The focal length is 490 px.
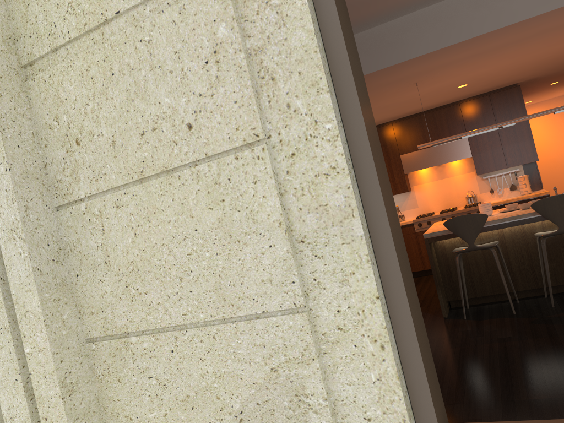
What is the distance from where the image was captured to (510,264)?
5140 mm

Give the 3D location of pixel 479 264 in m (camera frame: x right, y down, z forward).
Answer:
(2.13, 0.57, 5.26)

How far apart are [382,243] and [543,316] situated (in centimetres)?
375

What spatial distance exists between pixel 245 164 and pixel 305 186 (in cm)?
21

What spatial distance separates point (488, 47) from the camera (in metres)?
4.83

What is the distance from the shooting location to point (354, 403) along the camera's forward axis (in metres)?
1.49

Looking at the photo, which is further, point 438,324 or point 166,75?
point 438,324

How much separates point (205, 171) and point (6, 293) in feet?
3.21

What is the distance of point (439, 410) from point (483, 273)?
4.11 m

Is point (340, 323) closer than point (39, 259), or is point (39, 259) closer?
point (340, 323)

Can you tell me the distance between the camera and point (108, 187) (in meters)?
1.80

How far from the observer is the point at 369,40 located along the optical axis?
469 cm

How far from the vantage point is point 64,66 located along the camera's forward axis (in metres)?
1.85

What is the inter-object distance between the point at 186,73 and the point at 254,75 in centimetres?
24

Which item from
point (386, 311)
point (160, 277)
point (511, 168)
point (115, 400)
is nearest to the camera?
point (386, 311)

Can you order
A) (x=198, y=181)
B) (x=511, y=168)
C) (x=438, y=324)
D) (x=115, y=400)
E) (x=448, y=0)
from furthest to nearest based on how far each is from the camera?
(x=511, y=168), (x=438, y=324), (x=448, y=0), (x=115, y=400), (x=198, y=181)

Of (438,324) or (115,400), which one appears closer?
(115,400)

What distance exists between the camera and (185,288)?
5.55 ft

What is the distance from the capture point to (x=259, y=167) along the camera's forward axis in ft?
5.01

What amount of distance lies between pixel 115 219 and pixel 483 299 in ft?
15.2

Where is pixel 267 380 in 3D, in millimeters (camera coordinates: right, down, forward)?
(-45, 549, 1582)

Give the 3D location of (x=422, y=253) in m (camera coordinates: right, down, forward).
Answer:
(2.24, 0.67, 7.77)

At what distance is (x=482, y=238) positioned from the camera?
5.23m
